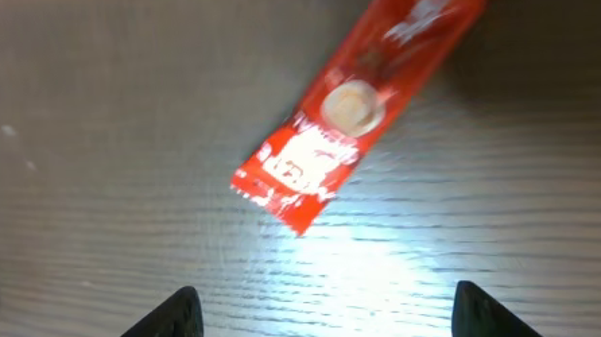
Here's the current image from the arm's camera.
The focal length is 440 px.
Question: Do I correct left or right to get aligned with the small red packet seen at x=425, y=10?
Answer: right

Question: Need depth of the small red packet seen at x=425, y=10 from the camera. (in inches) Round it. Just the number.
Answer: 5

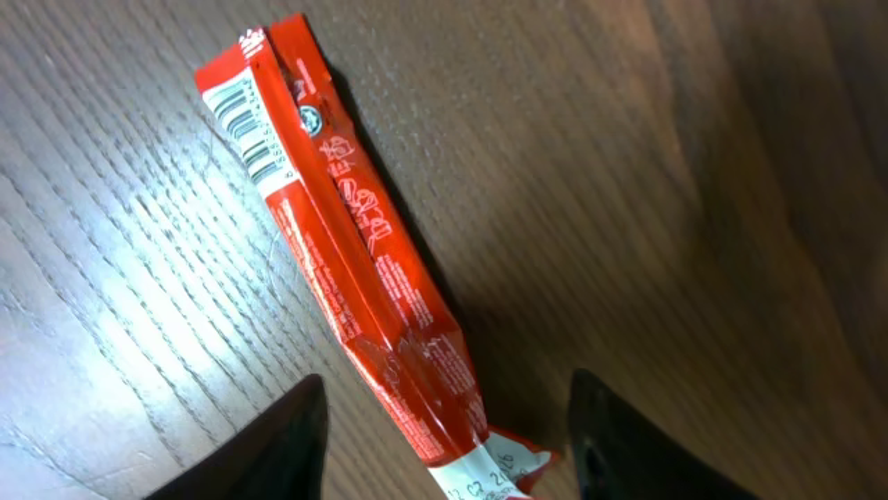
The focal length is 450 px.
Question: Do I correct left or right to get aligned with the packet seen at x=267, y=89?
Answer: left

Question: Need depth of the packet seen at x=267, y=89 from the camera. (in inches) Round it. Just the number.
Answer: 4

